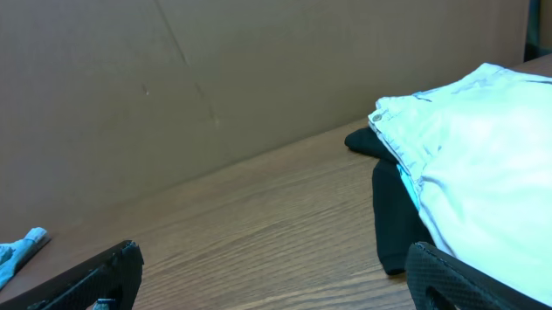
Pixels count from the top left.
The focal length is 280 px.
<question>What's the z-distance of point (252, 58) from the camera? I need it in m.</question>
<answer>0.548 m</answer>
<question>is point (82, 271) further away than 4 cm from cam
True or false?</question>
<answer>true</answer>
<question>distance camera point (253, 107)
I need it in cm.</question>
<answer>59.8 cm</answer>
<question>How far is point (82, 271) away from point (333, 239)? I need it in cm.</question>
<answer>31.0 cm</answer>
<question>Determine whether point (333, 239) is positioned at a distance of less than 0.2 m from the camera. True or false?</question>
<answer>false</answer>
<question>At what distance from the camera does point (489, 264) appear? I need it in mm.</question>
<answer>221 mm</answer>
